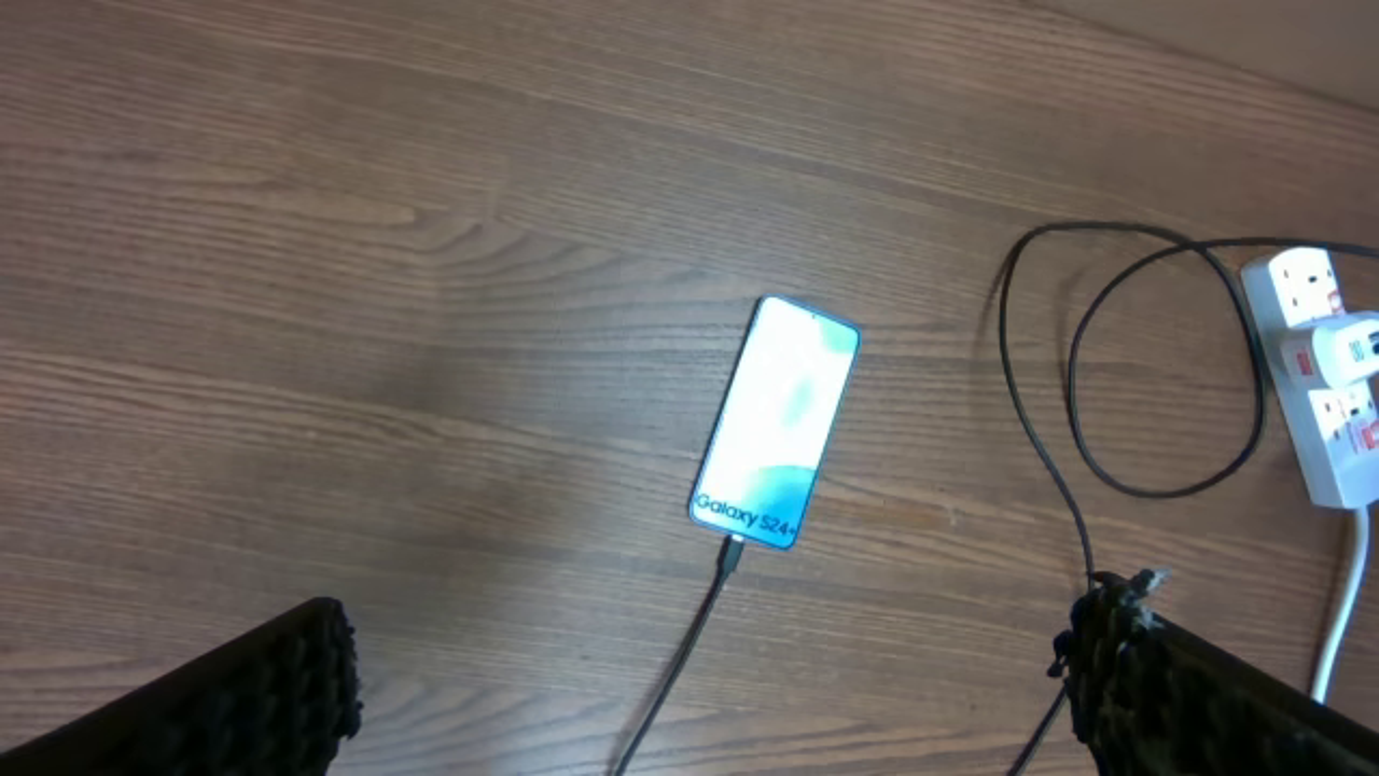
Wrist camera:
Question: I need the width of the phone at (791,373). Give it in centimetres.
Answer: around 7.4 centimetres

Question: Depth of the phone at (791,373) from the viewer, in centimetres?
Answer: around 46.8 centimetres

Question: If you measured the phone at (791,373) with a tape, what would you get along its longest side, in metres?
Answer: around 0.156 metres

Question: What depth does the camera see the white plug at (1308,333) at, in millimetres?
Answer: around 510 millimetres

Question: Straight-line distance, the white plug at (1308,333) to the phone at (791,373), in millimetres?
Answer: around 391 millimetres

